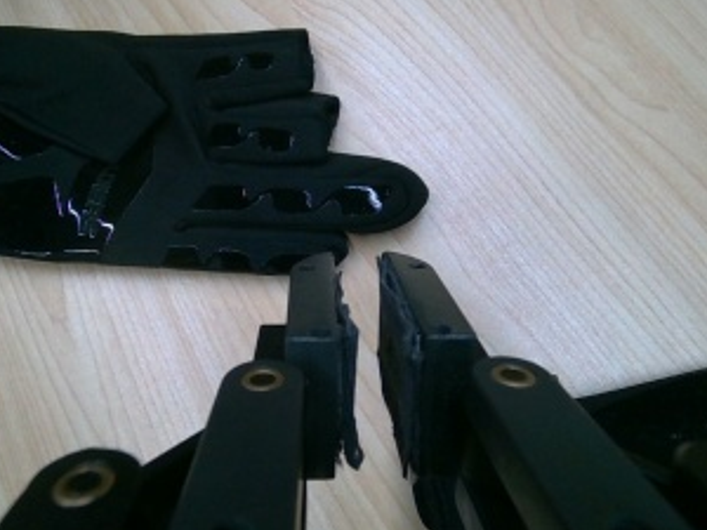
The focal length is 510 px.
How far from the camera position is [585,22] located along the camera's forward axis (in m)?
0.213

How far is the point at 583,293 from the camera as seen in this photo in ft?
0.599

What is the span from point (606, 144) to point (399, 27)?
94 millimetres

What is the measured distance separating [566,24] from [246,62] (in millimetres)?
130

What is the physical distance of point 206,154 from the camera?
0.600ft

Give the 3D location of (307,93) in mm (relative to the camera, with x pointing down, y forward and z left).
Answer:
(-66, 195, 18)

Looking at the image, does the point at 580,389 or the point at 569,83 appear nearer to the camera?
the point at 580,389

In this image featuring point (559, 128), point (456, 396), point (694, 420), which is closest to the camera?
point (456, 396)

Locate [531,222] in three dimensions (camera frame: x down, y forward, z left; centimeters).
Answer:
(-1.5, 19.0, -6.4)

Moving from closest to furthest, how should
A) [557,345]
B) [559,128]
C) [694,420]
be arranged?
[694,420] → [557,345] → [559,128]

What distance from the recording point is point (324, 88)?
205mm

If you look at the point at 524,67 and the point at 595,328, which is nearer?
the point at 595,328

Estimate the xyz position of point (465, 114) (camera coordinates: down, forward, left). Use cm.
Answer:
(-5.9, 20.2, -4.3)

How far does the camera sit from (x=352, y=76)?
0.206 meters

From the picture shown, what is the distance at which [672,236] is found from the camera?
7.42 inches

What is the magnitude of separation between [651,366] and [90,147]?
0.211 m

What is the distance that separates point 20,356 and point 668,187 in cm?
24.2

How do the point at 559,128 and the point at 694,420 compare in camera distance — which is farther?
the point at 559,128

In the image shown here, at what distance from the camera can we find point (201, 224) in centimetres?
17.7

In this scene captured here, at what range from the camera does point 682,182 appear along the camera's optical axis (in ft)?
0.636

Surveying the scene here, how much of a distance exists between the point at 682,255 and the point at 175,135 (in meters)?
0.185

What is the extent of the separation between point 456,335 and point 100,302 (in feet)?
0.493

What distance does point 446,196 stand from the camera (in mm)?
192
